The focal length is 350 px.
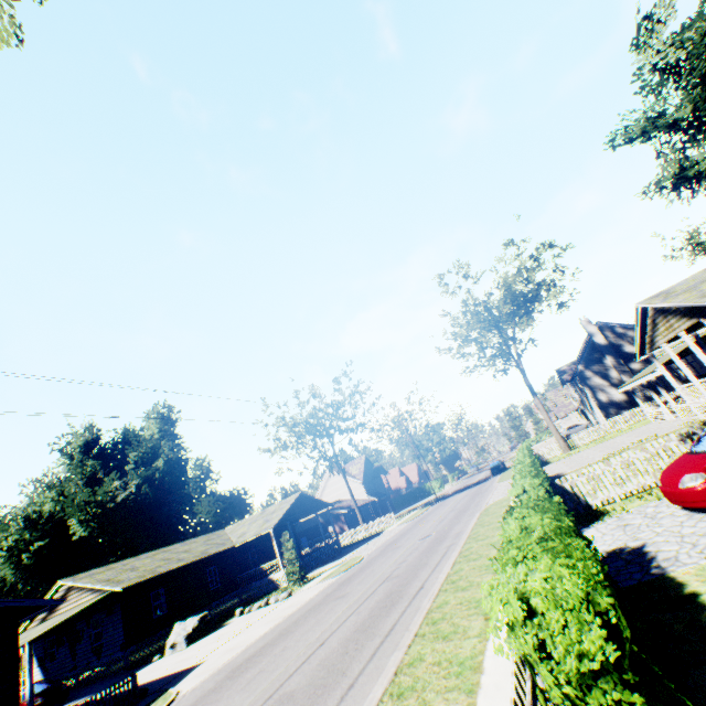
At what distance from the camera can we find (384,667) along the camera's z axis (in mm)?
7598

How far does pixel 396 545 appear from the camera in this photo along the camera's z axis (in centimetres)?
2395

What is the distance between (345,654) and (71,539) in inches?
1945

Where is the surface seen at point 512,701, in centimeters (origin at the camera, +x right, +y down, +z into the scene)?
(130, 283, 287)

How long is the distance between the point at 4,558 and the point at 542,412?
61928 mm

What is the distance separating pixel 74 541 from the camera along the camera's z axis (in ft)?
139

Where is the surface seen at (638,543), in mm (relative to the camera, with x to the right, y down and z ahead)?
(6551, 4371, 8109)

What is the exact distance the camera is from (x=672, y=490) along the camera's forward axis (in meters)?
8.46

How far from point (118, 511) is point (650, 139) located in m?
81.5

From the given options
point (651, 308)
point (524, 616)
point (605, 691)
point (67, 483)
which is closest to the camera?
point (605, 691)

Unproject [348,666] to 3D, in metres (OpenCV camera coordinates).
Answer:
(-0.12, 7.49, 8.43)

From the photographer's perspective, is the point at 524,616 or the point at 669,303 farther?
the point at 669,303

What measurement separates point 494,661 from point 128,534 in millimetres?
55862

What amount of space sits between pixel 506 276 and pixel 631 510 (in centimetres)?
2775

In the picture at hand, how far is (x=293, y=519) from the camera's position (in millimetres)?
33688

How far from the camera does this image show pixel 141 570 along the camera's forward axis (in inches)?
1005

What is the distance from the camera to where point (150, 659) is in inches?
822

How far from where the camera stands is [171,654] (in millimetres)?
20469

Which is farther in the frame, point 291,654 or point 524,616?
point 291,654

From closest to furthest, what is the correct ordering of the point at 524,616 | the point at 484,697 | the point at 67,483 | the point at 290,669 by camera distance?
1. the point at 524,616
2. the point at 484,697
3. the point at 290,669
4. the point at 67,483

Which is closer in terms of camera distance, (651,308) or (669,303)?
(669,303)

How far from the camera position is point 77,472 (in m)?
45.9

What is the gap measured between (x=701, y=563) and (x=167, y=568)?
30.0 m
